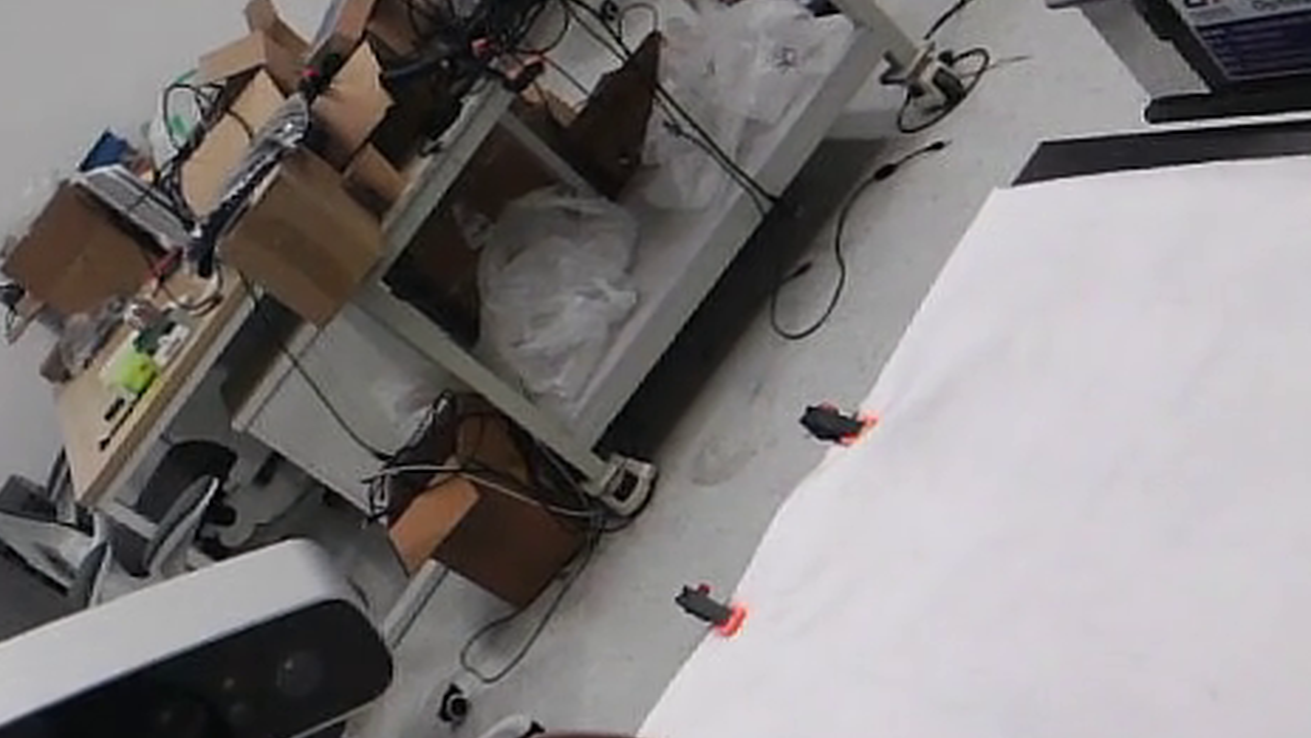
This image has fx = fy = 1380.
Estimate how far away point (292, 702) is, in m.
0.189
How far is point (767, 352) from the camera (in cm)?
232.0
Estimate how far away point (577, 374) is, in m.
2.408
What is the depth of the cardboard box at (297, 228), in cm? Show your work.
True size ≈ 19.0 cm
Opposite edges: (255, 197), (364, 278)
Apparent size = sqrt((364 - 255)^2 + (278 - 197)^2) = 136 px
Depth = focal length * true size / apparent size = 1380 * 19.0 / 136 = 192.8 cm
